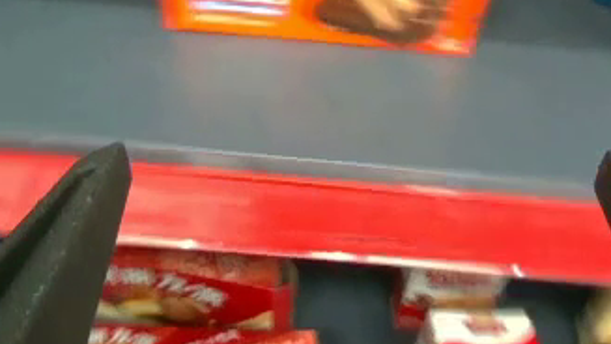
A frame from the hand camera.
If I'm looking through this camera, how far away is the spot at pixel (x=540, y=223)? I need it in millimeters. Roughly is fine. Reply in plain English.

Maybe 292mm.

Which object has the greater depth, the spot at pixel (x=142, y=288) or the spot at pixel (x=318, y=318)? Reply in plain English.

My answer is the spot at pixel (x=318, y=318).

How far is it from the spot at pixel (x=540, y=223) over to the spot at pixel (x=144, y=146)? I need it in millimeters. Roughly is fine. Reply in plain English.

Straight line: 189mm.

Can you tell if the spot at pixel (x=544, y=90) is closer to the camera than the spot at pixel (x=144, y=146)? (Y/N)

N

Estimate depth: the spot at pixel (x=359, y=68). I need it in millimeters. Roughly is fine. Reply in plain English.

Its depth is about 334mm.

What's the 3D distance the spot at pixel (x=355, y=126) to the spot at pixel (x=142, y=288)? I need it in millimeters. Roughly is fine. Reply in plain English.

Around 353mm.

